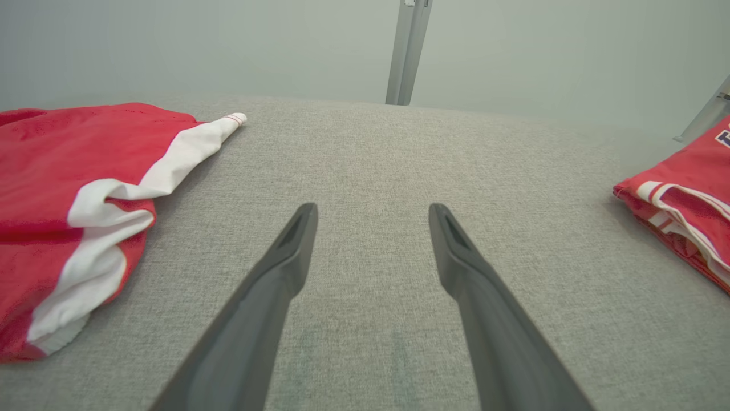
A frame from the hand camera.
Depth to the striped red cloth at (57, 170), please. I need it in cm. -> 16 centimeters
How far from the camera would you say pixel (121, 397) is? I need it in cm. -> 11 centimeters
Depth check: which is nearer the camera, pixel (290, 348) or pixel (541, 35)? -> Pixel (290, 348)
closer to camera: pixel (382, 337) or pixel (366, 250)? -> Pixel (382, 337)
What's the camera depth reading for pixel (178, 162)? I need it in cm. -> 19 centimeters
